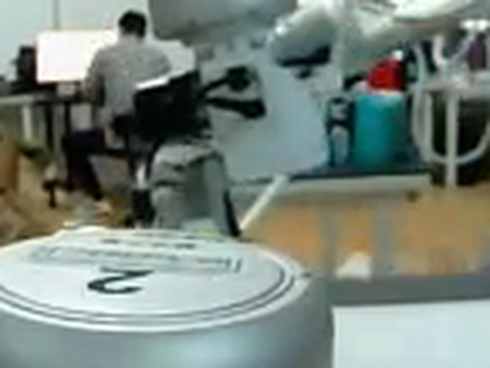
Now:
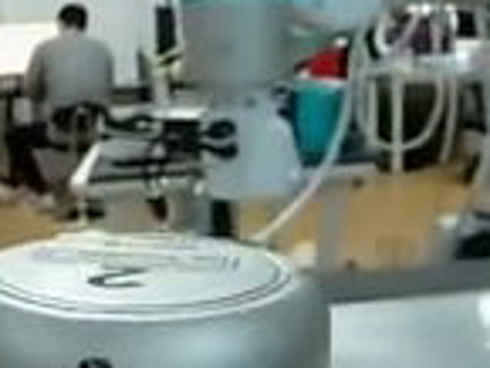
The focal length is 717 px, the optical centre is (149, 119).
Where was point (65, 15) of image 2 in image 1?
[125, 22]
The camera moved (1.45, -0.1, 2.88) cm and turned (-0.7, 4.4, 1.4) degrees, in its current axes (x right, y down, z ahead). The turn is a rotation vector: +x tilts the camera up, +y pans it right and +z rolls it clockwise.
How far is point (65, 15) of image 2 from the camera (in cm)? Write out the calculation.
Same point in image 1: (125, 22)
Lens distortion: small
Without the rotation = (125, 22) rotated by (0.7, -4.4, -1.4) degrees = (67, 14)
Parallax in x = 67 - 65 = 2 px, too small to triangulate
Estimated depth ~ 417.6 cm
